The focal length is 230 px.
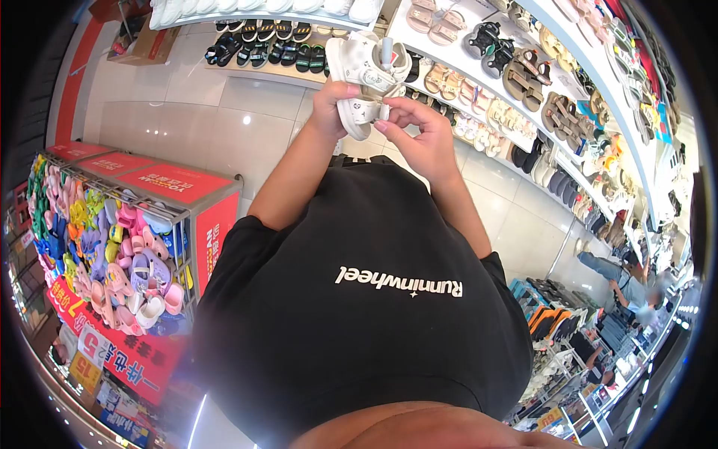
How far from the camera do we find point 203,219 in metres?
0.884

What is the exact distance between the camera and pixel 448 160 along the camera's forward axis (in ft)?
0.897

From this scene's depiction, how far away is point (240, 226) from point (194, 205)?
2.314 feet

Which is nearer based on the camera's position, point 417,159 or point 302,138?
point 417,159

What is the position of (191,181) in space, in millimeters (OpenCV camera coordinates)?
(-958, -250, 1043)

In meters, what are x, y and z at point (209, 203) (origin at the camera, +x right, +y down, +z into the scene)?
(-0.701, -0.102, 0.917)

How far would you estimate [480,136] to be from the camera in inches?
48.57

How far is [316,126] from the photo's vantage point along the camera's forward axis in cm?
28.8

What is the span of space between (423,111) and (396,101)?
3.8cm

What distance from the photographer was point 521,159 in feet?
3.780

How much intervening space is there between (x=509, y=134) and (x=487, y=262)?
95.3 cm

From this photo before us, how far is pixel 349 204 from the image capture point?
29.5 cm

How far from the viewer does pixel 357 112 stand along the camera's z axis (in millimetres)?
267

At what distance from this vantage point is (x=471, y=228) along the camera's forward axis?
33.9 cm

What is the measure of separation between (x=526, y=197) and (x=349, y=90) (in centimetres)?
206.9

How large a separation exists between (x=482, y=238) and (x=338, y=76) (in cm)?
34.2

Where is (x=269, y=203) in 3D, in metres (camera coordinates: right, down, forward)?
(-0.139, -0.033, 0.338)

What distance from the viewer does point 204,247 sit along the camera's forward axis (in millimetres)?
953

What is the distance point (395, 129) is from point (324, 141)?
0.105 m
